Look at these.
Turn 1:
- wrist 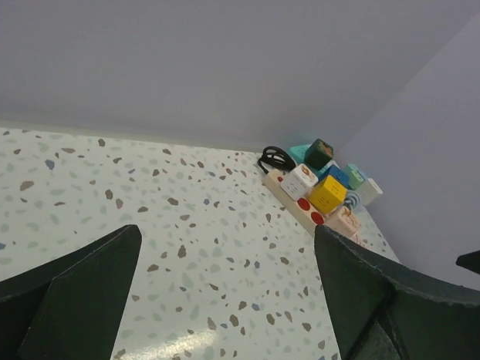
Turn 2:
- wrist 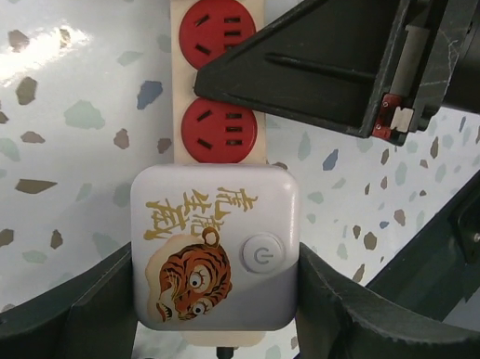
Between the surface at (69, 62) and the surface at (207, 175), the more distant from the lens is the surface at (69, 62).
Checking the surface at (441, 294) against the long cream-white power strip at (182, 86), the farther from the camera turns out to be the surface at (441, 294).
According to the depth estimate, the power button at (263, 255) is 11.8 cm from the camera.
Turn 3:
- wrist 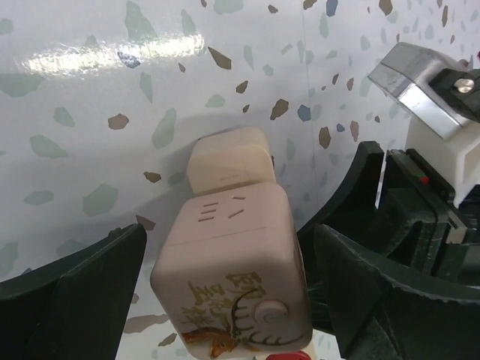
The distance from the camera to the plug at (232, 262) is 10.3 cm.
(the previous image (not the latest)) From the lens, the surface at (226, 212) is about 11.9 cm away.
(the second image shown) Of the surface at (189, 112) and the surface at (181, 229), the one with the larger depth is the surface at (189, 112).
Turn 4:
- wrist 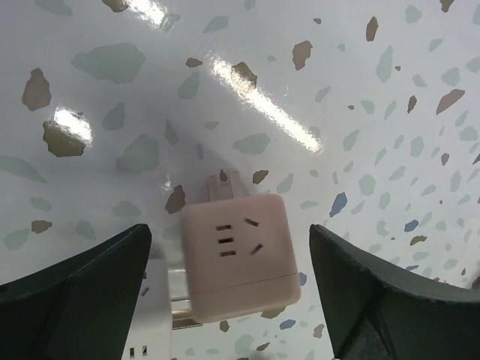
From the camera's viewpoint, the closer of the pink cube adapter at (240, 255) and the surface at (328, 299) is the surface at (328, 299).
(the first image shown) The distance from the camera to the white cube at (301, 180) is 67.1 cm.
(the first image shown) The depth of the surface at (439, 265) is 76.6 cm.
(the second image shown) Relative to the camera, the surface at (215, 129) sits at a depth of 17.0 cm.
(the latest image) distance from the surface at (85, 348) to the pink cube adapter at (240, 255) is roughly 7.3 cm
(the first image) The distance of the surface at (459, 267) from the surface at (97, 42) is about 91.5 cm.
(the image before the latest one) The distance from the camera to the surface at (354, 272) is 9.5 cm.
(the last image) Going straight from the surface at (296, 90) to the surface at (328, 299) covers 12.6 cm.
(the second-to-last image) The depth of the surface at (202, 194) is 16.0 cm.
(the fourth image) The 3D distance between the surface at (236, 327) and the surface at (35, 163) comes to 19.5 cm.
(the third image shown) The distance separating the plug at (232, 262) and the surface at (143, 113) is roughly 9.9 cm.
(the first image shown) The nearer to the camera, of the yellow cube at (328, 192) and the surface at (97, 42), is the surface at (97, 42).
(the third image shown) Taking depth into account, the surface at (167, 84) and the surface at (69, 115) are 5.2 cm apart.
